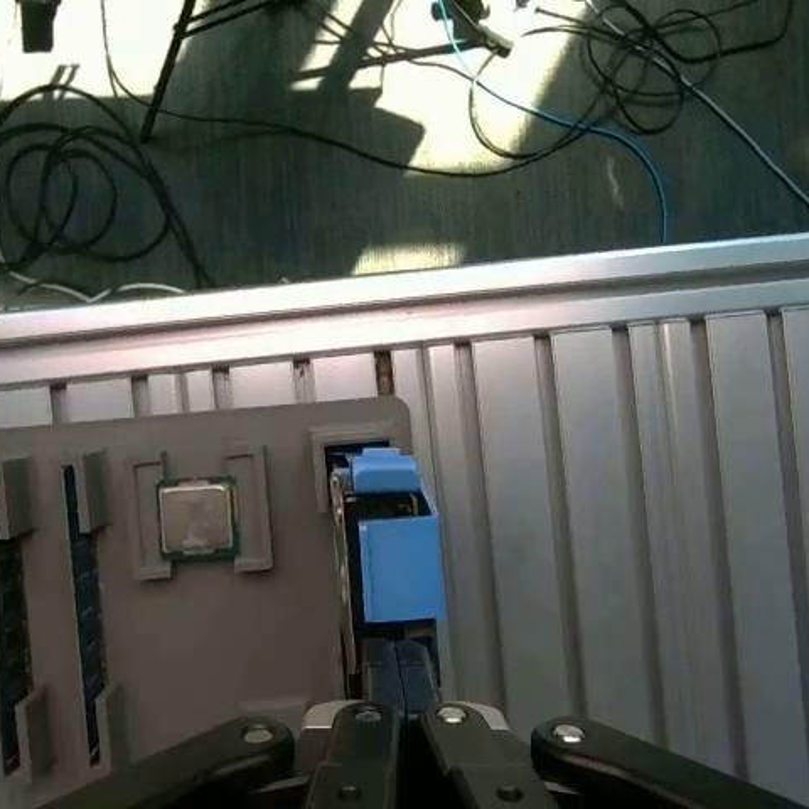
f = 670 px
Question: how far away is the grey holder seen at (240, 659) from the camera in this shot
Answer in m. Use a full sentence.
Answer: From where the picture was taken, the grey holder seen at (240, 659) is about 0.319 meters away.

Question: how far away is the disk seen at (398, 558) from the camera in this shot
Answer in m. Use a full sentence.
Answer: From where the picture was taken, the disk seen at (398, 558) is about 0.169 meters away.

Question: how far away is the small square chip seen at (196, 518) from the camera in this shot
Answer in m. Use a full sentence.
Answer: From where the picture was taken, the small square chip seen at (196, 518) is about 0.305 meters away.

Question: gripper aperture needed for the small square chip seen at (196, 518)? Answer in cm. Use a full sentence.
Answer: A grasp on the small square chip seen at (196, 518) requires a jaw opening of about 3.5 centimeters.

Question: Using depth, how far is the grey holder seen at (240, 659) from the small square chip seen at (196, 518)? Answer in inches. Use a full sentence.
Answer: The vector from the grey holder seen at (240, 659) to the small square chip seen at (196, 518) has a length of 2.9 inches.

